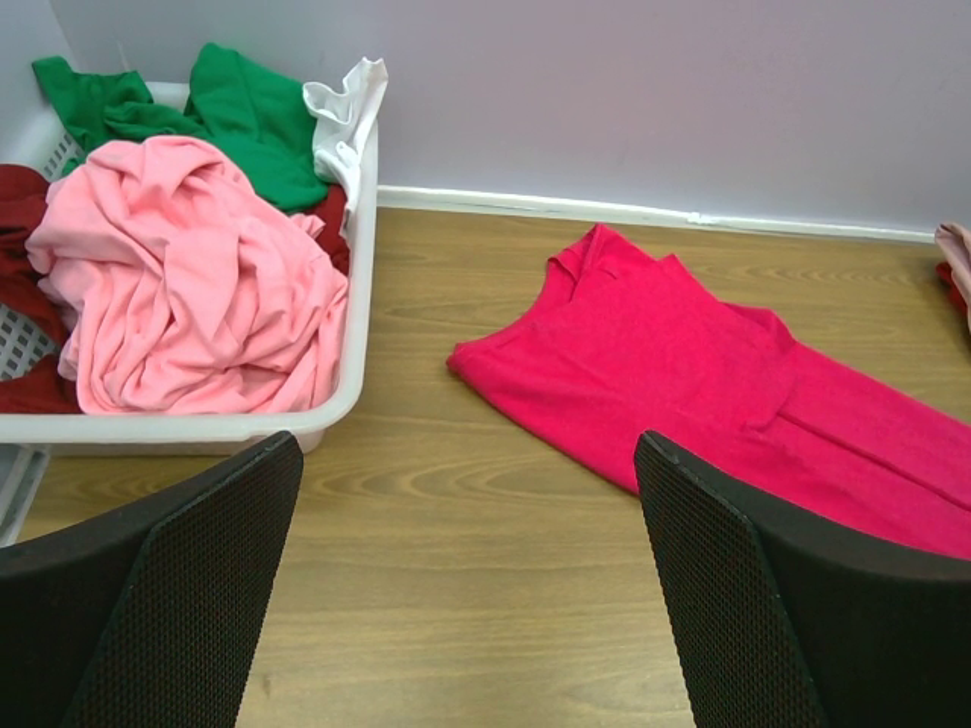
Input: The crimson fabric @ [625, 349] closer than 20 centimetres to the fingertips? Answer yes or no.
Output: no
